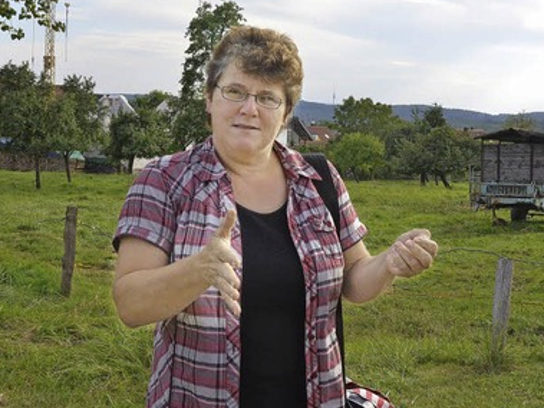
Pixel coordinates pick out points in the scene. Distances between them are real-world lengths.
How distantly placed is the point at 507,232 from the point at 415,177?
35.0m

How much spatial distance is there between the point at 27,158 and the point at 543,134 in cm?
3997

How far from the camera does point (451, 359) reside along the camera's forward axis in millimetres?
6548

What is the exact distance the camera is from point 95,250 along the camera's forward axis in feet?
47.0

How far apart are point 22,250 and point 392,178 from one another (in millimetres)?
43091

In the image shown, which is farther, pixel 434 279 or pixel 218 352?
pixel 434 279

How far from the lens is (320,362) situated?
2100 millimetres

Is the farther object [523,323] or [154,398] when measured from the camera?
[523,323]

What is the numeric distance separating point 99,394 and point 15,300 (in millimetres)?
3126

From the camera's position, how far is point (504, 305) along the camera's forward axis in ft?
20.3

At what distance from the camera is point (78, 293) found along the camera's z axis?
9389 mm

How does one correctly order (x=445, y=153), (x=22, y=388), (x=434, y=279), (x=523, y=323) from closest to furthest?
(x=22, y=388) < (x=523, y=323) < (x=434, y=279) < (x=445, y=153)

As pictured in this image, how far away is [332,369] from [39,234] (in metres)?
13.9

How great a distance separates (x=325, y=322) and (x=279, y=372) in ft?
0.62

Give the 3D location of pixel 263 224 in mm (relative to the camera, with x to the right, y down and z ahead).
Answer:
(-23, 59, 2115)

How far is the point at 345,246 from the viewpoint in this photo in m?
2.30

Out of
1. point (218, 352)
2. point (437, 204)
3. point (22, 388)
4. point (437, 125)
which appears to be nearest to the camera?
point (218, 352)

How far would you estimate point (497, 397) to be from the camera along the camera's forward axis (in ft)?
18.1

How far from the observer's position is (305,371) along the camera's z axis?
211 centimetres

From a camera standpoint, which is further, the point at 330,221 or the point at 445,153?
the point at 445,153

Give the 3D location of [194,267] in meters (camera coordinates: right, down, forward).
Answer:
(-0.18, 0.15, 1.73)

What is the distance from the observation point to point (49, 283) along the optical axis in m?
9.51

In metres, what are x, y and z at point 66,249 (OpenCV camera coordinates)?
(-2.46, 0.54, 9.19)
